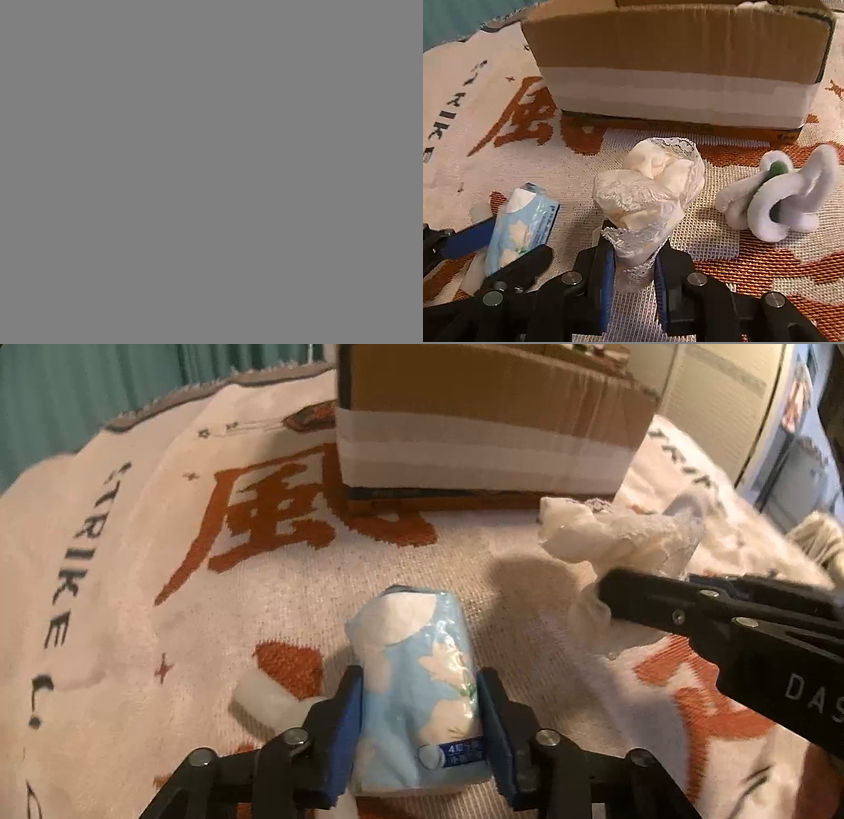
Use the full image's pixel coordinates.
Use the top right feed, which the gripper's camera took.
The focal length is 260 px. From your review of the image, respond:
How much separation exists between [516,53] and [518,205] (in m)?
0.322

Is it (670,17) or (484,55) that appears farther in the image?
(484,55)

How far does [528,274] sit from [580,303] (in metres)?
0.078

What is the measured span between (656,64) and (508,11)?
1.436 m

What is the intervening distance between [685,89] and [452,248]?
19.1 cm

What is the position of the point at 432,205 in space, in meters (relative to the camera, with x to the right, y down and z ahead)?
(-0.241, 0.043, 0.237)

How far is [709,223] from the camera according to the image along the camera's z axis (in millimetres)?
149

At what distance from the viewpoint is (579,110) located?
0.212m

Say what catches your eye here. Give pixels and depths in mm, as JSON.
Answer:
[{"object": "open cardboard box", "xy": [676, 57], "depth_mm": 143}, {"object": "blanket", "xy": [842, 258], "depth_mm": 109}]

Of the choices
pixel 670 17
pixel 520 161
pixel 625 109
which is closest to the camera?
pixel 670 17

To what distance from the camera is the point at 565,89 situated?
196 millimetres

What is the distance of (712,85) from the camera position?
15.2 centimetres

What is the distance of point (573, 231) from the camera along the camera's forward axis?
17.1 cm

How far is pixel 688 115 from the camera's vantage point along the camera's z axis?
0.589 ft

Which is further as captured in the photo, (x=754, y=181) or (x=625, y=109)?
(x=625, y=109)

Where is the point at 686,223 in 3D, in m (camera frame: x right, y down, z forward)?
(0.033, 0.032, 0.154)

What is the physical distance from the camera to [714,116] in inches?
6.83

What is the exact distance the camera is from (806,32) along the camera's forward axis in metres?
0.103
